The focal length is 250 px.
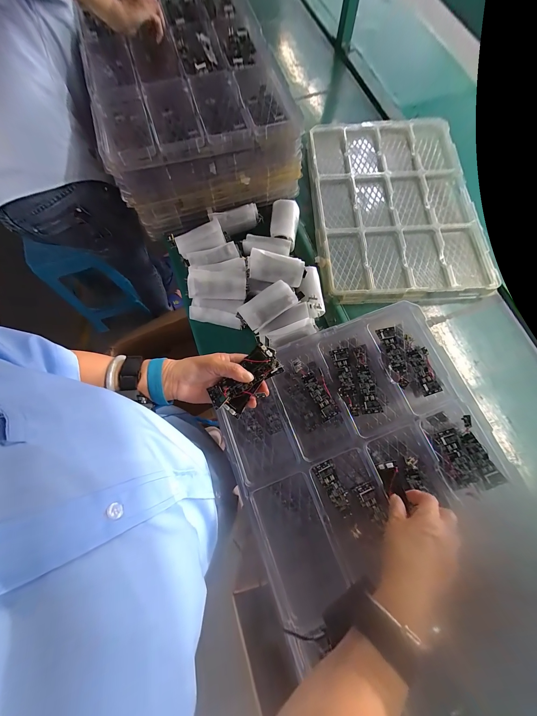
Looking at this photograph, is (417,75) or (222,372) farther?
(417,75)

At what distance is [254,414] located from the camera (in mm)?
426

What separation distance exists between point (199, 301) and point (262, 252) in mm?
172

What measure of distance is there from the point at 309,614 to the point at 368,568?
0.325 ft

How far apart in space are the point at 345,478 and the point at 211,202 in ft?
2.141

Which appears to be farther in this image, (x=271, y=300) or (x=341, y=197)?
(x=341, y=197)

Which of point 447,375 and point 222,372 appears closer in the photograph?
point 222,372

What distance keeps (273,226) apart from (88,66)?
0.502 metres

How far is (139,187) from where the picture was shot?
519 millimetres

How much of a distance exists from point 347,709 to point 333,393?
0.315 meters

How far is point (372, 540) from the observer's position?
359 mm

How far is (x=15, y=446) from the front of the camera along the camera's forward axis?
0.157m

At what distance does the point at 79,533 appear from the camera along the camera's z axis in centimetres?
15.3

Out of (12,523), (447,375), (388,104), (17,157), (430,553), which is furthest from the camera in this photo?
(388,104)

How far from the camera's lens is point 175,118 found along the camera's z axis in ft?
1.773

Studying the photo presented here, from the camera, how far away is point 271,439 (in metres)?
0.413

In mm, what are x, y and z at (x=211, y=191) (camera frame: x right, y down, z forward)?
(-131, -383, 575)

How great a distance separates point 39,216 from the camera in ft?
1.934

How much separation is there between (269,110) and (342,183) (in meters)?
0.266

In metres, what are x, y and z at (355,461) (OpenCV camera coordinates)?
(0.138, 0.165, 0.396)

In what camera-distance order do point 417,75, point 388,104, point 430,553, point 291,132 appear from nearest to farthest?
1. point 430,553
2. point 291,132
3. point 388,104
4. point 417,75

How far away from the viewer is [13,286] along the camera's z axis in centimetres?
150.5

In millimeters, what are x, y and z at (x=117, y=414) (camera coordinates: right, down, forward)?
(-139, 52, 230)
